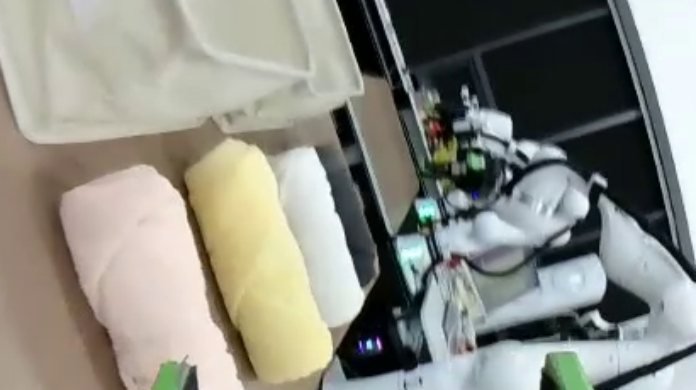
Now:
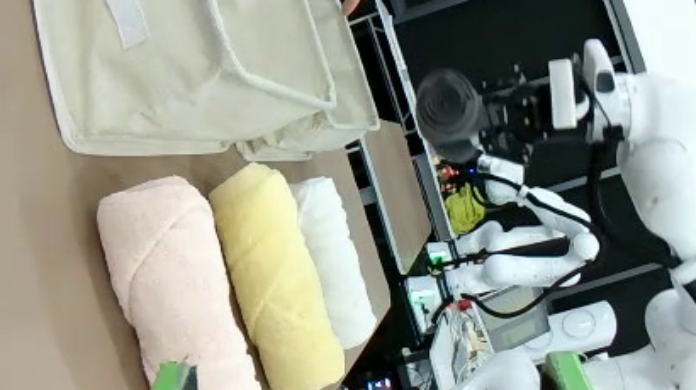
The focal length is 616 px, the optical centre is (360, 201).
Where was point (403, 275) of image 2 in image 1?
[391, 235]
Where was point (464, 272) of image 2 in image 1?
[453, 230]
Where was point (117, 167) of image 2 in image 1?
[81, 153]
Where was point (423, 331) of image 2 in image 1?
[413, 291]
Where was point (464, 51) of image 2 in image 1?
[450, 3]
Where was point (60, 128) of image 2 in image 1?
[15, 116]
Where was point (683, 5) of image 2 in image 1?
out of view
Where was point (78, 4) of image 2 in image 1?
out of view
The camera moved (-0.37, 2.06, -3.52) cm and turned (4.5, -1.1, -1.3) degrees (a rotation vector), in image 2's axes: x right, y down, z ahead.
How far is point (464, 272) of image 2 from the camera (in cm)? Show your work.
Same point in image 1: (453, 230)
Lens distortion: small
With the camera's turn undone = (453, 230) rotated by (-4.5, 1.1, 1.3) degrees = (465, 281)
Shift in y = 281 − 272 = 9 px, too small to triangulate
Estimated depth ≈ 218.3 cm
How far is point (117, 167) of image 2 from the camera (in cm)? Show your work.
Same point in image 1: (81, 153)
Lens distortion: too large to triangulate
Estimated depth ≈ 44.7 cm
